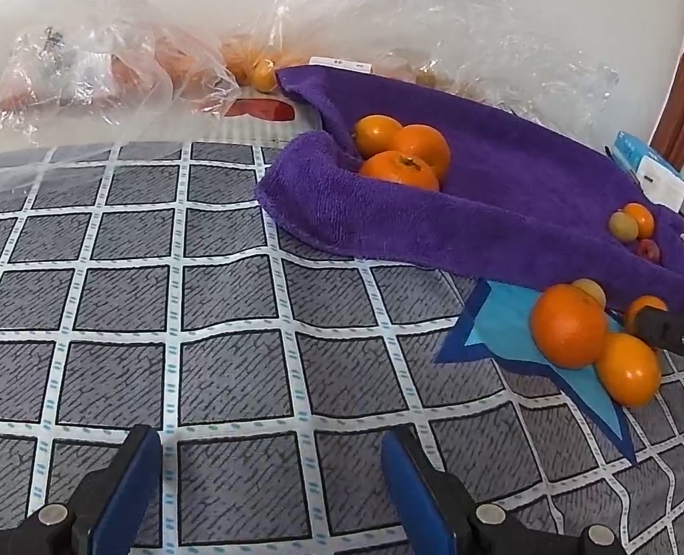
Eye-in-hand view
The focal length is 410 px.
**Would the spot at pixel column 444, row 441 be farther from the viewpoint than the spot at pixel column 329, row 332? Reply YES or NO.**
NO

**Range to the spot at pixel column 383, row 274?**
Roughly 184 millimetres.

**What distance is the spot at pixel column 479, row 280 from the camera at?**
It's about 200 millimetres away.

**Which is further into the scene, the spot at pixel column 152, row 94 or the checked cloth at column 11, row 331?**
The spot at pixel column 152, row 94 is more distant.

